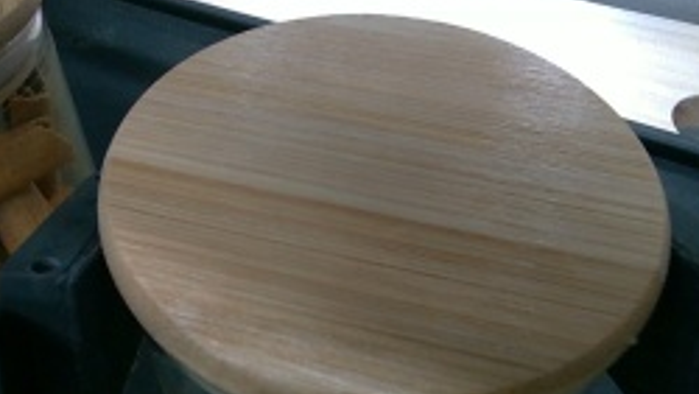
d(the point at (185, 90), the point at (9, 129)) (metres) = 0.033
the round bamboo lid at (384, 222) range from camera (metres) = 0.068
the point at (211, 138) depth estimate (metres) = 0.076
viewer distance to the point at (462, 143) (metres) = 0.077
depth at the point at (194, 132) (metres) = 0.076
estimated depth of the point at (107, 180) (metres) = 0.070
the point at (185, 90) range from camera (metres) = 0.082
